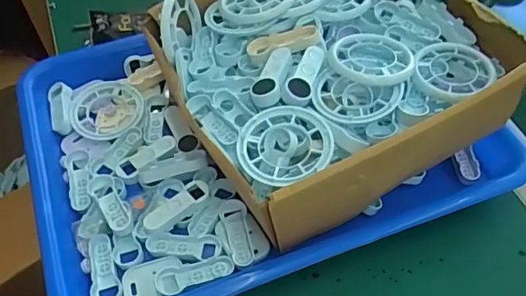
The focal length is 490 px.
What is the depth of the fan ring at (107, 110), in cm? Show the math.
Endpoints: (70, 109), (144, 109)
Physical size ≈ 6.0 cm
Apparent size = 144 - 70 = 74 px
Distance = focal length · physical size / apparent size = 490 · 6.0 / 74 = 39.7 cm
